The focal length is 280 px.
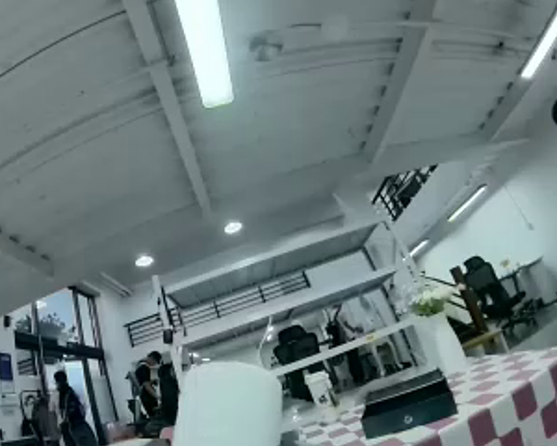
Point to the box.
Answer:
[409, 404]

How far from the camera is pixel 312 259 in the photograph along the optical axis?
2606 millimetres

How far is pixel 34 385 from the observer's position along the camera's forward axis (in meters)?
3.216

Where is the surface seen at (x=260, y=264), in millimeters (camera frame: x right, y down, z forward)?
(-138, 331, 2259)

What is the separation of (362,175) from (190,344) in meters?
2.566

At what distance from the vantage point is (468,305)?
14.342 ft

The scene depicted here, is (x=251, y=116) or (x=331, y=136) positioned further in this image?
(x=331, y=136)

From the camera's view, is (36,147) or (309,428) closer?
(309,428)

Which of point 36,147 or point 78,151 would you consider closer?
point 36,147

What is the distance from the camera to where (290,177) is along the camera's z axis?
319.0cm

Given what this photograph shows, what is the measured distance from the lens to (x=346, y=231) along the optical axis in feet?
7.575

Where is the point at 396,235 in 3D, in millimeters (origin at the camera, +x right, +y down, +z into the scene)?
(958, 69, 2296)

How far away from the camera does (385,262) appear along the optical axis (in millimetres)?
2615

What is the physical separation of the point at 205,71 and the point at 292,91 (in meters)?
0.973

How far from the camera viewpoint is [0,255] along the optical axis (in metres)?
1.869

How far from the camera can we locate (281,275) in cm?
271.5

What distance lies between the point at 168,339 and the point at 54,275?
1.926m

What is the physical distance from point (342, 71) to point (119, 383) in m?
7.721
